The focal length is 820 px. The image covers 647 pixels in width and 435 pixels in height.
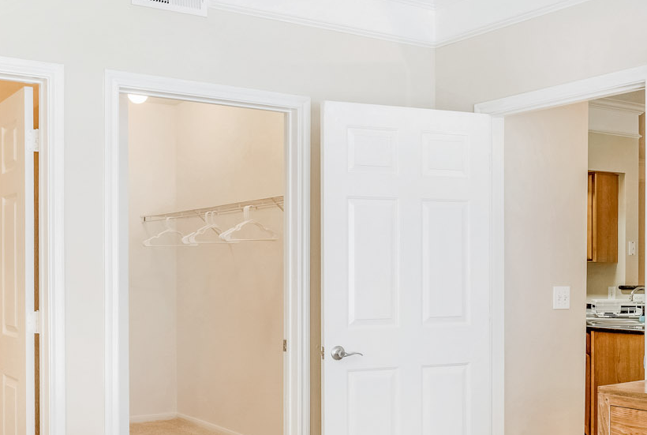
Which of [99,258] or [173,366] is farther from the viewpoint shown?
[173,366]

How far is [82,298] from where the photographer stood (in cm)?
311

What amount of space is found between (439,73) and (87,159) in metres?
1.90

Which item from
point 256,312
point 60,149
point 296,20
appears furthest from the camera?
point 256,312

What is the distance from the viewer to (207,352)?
6086mm

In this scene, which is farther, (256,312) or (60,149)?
(256,312)

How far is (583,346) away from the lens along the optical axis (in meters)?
4.32

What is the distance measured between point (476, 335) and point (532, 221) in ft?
2.25

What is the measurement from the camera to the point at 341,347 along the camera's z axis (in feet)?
11.6

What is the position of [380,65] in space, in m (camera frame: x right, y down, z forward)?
(0.27, -0.74, 4.05)

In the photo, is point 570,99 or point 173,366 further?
point 173,366

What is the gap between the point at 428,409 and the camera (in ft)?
12.1

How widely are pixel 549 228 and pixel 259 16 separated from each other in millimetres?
1797

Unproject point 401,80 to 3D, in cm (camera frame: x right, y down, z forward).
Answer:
(38, -67, 413)

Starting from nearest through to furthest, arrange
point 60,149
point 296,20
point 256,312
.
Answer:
point 60,149 < point 296,20 < point 256,312

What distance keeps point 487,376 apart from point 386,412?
564 millimetres

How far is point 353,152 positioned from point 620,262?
12.3ft

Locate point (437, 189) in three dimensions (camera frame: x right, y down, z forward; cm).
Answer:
(52, -12, 377)

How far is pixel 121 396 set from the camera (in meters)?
3.49

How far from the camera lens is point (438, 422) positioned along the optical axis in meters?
3.72

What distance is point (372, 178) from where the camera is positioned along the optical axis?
364 centimetres

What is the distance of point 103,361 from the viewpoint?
3153 millimetres

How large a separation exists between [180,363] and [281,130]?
2.27 meters
